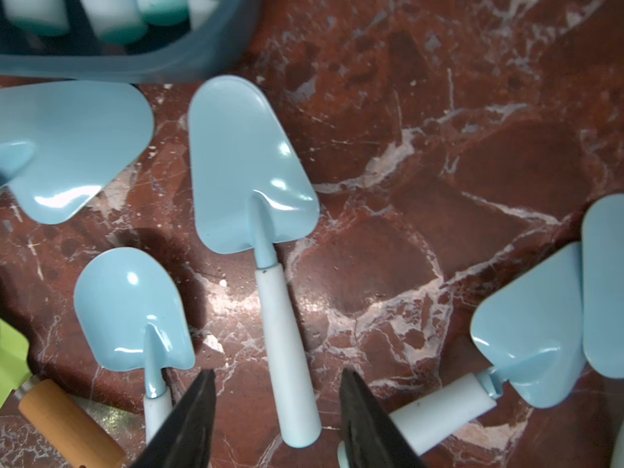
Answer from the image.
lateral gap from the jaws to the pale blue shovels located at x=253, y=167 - 1.5 cm to the left
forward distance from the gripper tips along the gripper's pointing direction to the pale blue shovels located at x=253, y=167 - 9.3 cm
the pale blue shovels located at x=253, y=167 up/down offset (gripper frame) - 4.3 cm up
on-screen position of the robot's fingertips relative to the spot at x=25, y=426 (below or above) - above
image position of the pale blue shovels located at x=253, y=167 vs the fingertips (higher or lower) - higher
